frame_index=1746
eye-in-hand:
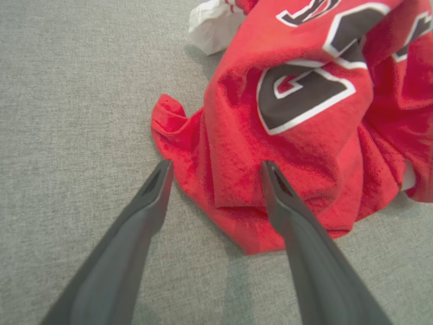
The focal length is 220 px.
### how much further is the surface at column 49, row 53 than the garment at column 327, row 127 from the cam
6.3 cm more distance.

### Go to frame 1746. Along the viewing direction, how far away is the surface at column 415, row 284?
Roughly 15.7 cm from the viewpoint.

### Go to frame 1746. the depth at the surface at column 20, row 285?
Maybe 9.0 cm.

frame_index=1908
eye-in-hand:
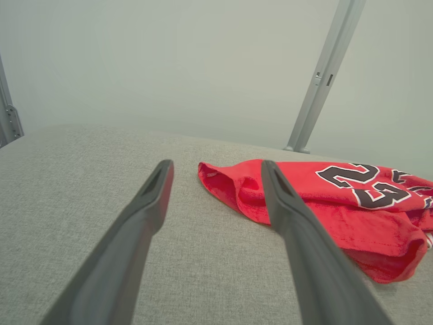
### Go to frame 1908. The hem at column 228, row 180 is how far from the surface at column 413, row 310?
They're about 22.5 cm apart.

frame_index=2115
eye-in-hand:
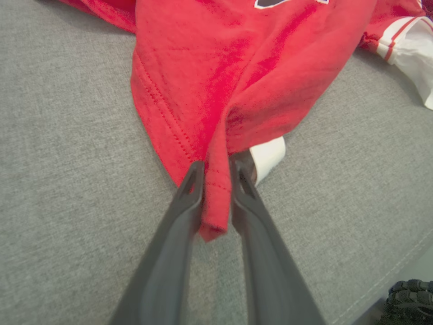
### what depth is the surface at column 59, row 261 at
About 9.5 cm from the camera.

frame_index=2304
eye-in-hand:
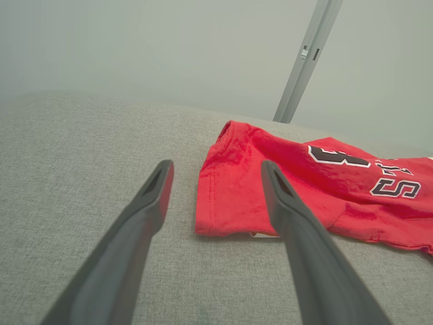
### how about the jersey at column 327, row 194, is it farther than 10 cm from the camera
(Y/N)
Y

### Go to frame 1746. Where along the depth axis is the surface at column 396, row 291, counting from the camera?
About 14.9 cm from the camera.

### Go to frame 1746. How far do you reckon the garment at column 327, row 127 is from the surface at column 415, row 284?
They're about 15.5 cm apart.

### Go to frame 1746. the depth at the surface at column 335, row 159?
Depth: 9.4 cm.

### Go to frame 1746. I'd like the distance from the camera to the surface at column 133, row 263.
That's 6.4 cm.

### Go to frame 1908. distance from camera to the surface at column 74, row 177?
Depth: 28.5 cm.

